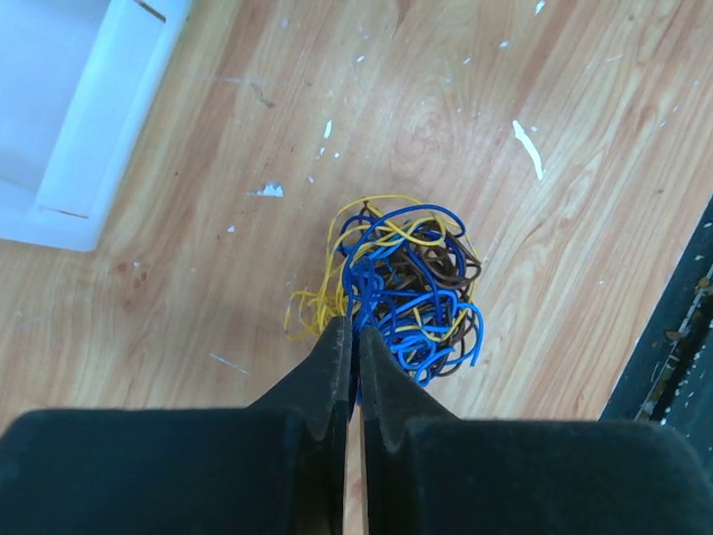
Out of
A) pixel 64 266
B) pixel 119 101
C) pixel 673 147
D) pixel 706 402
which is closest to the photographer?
pixel 119 101

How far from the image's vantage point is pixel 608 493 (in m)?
0.03

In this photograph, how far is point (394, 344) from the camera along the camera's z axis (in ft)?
0.66

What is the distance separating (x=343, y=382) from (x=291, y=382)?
1.0 cm

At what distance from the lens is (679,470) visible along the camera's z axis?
3.2 cm

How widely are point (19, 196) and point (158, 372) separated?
0.347ft

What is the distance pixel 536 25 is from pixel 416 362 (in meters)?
0.18

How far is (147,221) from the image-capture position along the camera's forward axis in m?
0.24

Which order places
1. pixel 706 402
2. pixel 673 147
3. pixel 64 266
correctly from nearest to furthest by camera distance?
pixel 64 266 → pixel 673 147 → pixel 706 402

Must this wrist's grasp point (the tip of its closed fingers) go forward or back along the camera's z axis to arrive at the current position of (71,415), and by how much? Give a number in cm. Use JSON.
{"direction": "back", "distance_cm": 11.5}

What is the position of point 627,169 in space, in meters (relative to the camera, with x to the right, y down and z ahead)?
(0.149, -0.053, 0.262)

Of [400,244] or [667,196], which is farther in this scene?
[667,196]

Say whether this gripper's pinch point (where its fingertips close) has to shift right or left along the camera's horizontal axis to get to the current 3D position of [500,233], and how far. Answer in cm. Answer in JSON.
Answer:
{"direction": "right", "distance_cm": 7.8}

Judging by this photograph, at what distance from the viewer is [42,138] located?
0.23m

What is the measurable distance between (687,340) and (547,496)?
321 millimetres

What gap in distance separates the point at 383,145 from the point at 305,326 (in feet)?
0.34

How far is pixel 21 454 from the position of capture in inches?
1.27

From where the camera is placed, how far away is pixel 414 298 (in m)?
0.20

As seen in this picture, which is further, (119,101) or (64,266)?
(64,266)

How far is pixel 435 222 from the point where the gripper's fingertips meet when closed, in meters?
0.09

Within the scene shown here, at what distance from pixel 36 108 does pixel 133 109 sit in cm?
6.3

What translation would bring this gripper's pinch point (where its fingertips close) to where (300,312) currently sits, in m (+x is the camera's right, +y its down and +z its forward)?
(-0.030, 0.004, 0.106)

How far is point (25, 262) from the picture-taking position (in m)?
0.24

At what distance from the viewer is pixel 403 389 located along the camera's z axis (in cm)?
9.2

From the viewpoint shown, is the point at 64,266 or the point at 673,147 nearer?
the point at 64,266

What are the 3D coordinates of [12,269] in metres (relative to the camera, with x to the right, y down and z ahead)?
(-0.171, 0.001, 0.238)

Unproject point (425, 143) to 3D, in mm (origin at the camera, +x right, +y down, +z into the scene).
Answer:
(35, -64, 249)
